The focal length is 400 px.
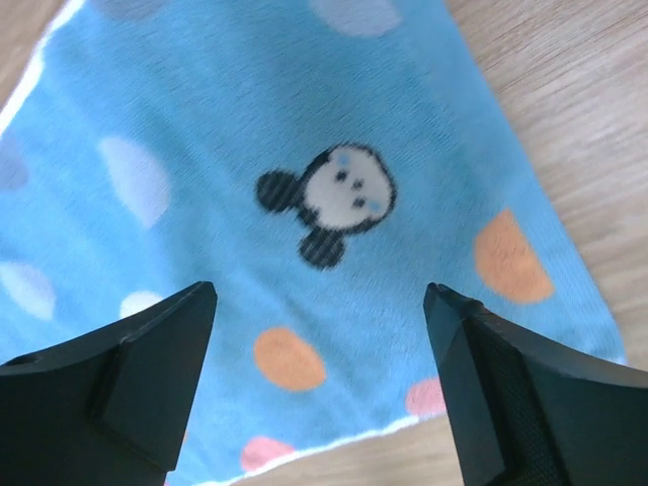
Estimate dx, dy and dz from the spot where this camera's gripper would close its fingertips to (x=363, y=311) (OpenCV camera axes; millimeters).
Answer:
(21, 15, 43)

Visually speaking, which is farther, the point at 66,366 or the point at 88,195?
the point at 88,195

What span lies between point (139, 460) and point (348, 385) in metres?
0.140

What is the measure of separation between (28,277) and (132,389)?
21.7 centimetres

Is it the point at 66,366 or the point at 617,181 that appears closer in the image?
the point at 66,366

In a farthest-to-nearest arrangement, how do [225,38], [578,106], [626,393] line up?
[225,38], [578,106], [626,393]

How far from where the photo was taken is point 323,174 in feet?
0.547

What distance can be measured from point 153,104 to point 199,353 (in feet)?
0.364

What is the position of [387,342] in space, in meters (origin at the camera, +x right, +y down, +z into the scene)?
(0.031, 0.050, 0.197)

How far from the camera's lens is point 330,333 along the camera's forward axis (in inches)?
8.02

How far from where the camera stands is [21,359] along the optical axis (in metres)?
0.071

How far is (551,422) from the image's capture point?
0.068 meters

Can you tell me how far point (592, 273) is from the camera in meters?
0.155

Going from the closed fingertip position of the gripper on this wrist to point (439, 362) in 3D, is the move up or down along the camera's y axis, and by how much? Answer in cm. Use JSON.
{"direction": "down", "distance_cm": 2.3}

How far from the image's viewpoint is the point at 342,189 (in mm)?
167

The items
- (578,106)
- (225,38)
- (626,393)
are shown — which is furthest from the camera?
(225,38)

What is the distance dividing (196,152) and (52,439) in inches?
5.34

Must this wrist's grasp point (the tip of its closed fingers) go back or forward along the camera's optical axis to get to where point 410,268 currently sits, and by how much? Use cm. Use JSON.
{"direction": "forward", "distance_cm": 2.6}

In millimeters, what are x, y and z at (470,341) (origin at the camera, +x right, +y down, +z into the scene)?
(39, 27, 106)

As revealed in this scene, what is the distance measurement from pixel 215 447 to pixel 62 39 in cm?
25.8

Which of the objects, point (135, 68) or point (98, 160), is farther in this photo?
point (98, 160)

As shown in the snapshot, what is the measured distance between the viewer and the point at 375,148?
15.6cm

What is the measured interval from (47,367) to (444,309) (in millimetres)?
106

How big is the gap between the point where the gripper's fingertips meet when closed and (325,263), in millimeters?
37

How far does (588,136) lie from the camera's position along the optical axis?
0.135m

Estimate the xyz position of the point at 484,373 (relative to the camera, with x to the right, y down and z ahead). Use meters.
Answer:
(0.039, 0.032, 0.096)

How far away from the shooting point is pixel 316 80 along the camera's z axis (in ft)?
0.494
